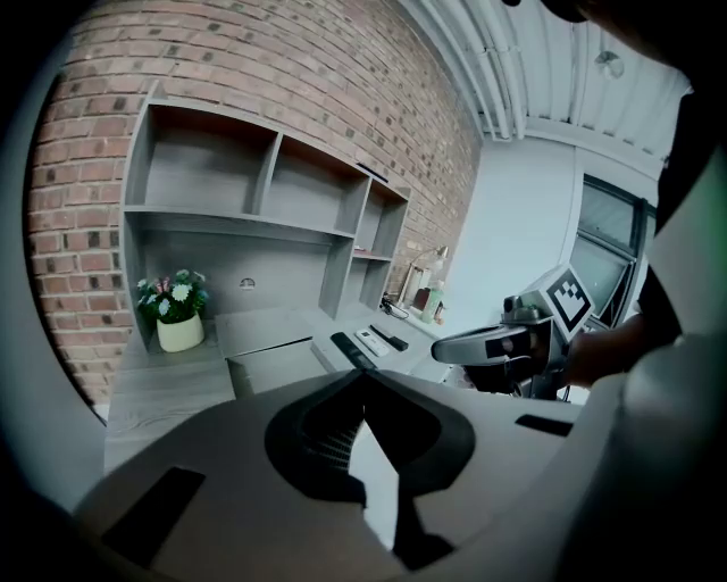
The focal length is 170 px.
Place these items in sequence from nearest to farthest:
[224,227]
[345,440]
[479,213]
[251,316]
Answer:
[345,440] < [224,227] < [251,316] < [479,213]

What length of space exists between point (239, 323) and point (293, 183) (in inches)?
18.11

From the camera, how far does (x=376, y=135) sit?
1.971 ft

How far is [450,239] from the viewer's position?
5.204 feet

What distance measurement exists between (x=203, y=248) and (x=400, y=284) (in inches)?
43.87

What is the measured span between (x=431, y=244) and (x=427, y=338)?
87.7 cm

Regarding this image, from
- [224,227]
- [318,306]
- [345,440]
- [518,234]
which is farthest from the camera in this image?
[518,234]

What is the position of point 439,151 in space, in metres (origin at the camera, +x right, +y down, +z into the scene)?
(0.530, -0.939, 0.931)

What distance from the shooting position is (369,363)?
474mm

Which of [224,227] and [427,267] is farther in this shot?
[427,267]

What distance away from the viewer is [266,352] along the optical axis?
1.239 feet

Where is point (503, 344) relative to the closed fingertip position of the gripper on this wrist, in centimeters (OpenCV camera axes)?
(14.2, 0.6, 3.6)

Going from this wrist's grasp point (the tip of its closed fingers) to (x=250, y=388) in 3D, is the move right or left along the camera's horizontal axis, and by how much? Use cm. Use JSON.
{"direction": "left", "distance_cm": 24.6}

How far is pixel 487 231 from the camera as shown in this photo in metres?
1.594

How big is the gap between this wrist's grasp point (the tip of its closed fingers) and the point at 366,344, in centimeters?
48.2

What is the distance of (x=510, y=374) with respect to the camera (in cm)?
15.2

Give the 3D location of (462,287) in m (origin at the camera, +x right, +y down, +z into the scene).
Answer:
(1.178, -0.020, 1.826)

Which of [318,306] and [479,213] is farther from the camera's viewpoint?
[479,213]

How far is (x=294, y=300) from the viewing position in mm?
664

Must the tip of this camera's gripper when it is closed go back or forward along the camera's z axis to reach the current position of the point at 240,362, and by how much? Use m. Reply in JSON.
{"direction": "forward", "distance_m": 0.224}

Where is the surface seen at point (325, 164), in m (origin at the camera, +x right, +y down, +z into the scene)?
(-0.115, -0.396, 0.469)

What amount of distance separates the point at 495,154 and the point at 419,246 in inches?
67.63

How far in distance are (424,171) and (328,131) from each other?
68.7 cm

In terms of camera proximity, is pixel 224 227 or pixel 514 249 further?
pixel 514 249

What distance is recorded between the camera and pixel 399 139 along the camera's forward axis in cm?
68.4

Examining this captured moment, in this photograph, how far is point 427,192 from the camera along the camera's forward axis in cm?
101.6

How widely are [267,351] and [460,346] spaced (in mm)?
413
